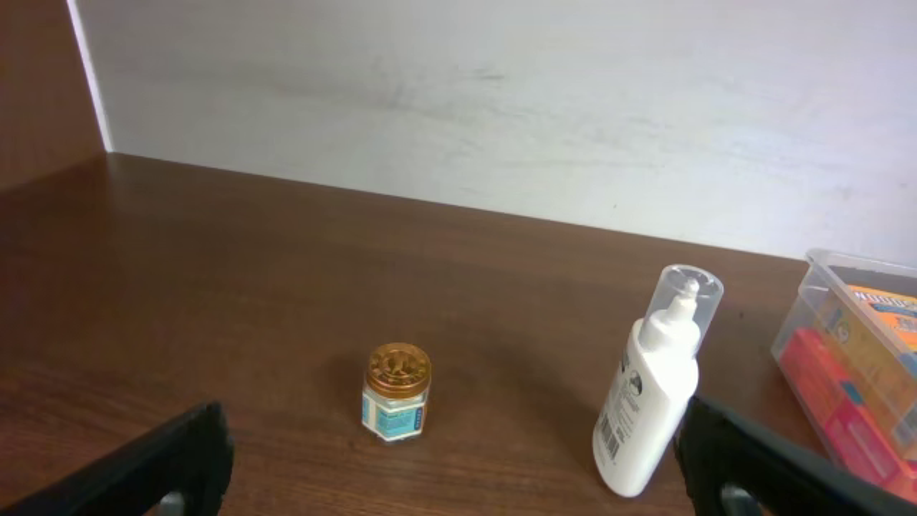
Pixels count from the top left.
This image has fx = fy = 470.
Query: Along the gripper's pointing direction, how far is the fingertip plane from the bottle at <654, 386> in millimeters? Roughly is fine. Format: JSON
Result: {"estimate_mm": 109}
Query: what's the side-to-side gap from the fingers to the small gold-lidded jar
Measure in millimeters. Roughly is fine. Format: JSON Use signs: + is left.
Result: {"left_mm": 36}
Query: How far forward of the tool tip is the small gold-lidded jar, along the tool axis in millimeters? Roughly is fine. Format: JSON
Result: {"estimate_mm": 148}
